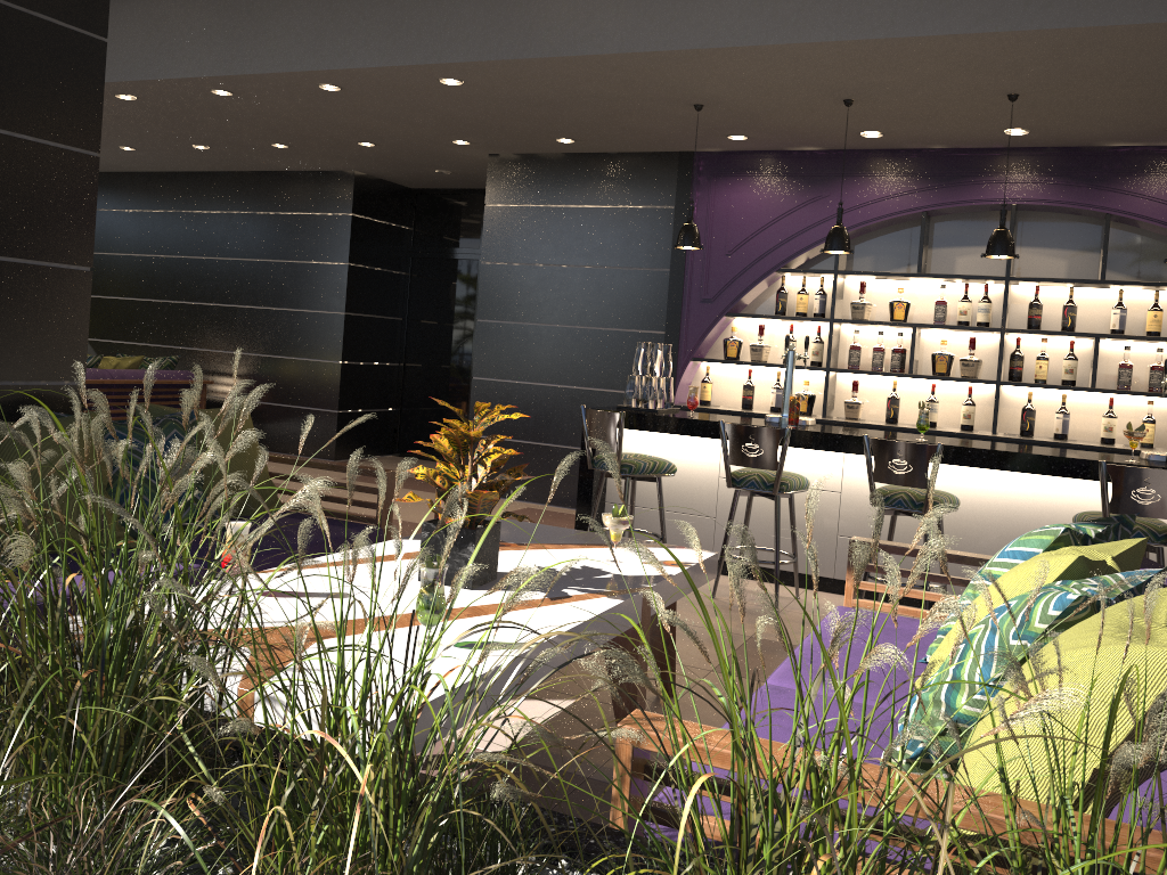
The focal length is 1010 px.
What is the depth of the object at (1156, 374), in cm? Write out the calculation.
Endpoints: (1158, 347), (1155, 393)
Physical span ≈ 28.9 cm
Span in the image = √((1158 − 1155)² + (393 − 347)²) = 46 px
Distance from the camera = focal length × physical span ÷ span in the image = 1010 × 28.9 ÷ 46 = 634.5 cm
